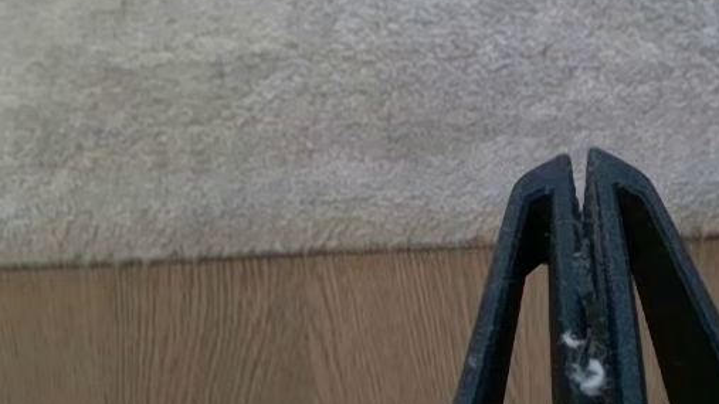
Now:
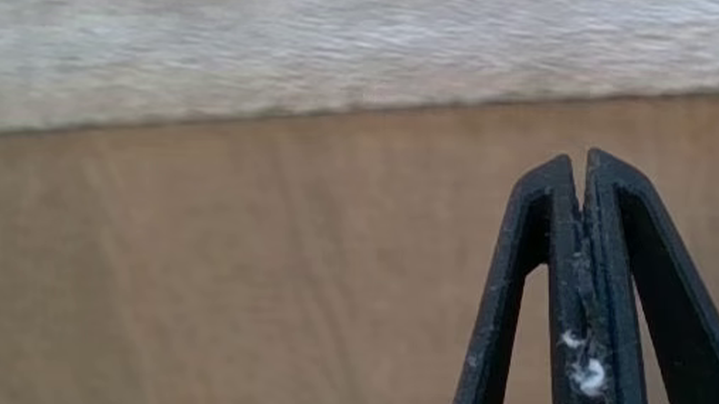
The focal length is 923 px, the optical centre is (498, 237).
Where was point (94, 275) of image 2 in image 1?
[298, 385]
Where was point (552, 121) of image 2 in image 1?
[699, 254]
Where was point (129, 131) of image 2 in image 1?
[350, 257]
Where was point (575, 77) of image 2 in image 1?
out of view
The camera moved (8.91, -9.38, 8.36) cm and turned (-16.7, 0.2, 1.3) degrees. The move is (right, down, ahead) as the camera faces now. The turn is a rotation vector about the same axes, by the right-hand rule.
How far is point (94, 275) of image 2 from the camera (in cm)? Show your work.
Match in image 1: (298, 385)
Lens distortion: small
With the camera's turn undone = (298, 385) rotated by (16.7, -0.2, -1.3) degrees = (296, 119)
Parallax in x = 296 - 94 = 202 px
Pixels from centre = 296 - 498 = -202 px
Depth = (focal length * move right - pixels from centre * move ahead) / parallax = (923 * 8.91 - (-202) * 8.36) / 202 = (8223.93 - (-1688.72)) / 202 = 9912.65 / 202 = 49.1 cm
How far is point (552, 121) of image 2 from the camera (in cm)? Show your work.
Match in image 1: (699, 254)
Lens distortion: small
With the camera's turn undone = (699, 254) rotated by (16.7, -0.2, -1.3) degrees = (701, -26)
Parallax in x = 701 - 552 = 149 px
Pixels from centre = 701 - 498 = 203 px
Depth = (focal length * move right - pixels from centre * move ahead) / parallax = (923 * 8.91 - 203 * 8.36) / 149 = (8223.93 - 1697.08) / 149 = 6526.85 / 149 = 43.8 cm
